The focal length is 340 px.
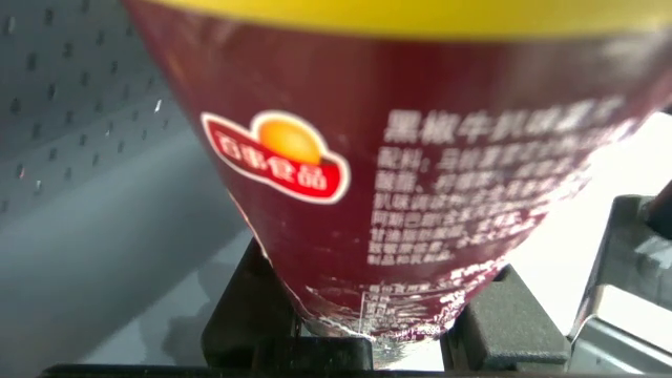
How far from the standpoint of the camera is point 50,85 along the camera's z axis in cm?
26.0

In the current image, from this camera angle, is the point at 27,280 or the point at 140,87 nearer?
the point at 27,280

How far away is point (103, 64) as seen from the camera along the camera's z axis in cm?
28.1

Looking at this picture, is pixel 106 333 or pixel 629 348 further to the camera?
pixel 629 348

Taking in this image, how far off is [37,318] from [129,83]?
20.0cm

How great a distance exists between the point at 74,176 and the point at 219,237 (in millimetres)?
149

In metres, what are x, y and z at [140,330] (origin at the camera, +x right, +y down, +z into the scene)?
(-0.131, 0.092, 0.228)

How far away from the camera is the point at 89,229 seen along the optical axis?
0.27m

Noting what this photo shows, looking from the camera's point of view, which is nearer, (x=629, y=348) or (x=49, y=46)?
(x=49, y=46)

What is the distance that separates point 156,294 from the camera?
0.24 m

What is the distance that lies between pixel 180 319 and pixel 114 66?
21.7 cm

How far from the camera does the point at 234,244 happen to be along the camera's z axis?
28.1 cm

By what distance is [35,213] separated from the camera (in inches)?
10.94

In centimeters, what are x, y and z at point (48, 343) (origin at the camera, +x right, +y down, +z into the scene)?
(-18.1, 9.5, 21.4)

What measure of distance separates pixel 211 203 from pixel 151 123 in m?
0.11

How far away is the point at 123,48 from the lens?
286 millimetres

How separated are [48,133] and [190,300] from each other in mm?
182

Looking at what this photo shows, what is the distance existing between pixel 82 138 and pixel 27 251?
102mm

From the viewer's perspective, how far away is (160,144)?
0.34 m

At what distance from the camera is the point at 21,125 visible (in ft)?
0.85

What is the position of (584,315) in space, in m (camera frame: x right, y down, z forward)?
(0.273, 0.134, 0.374)
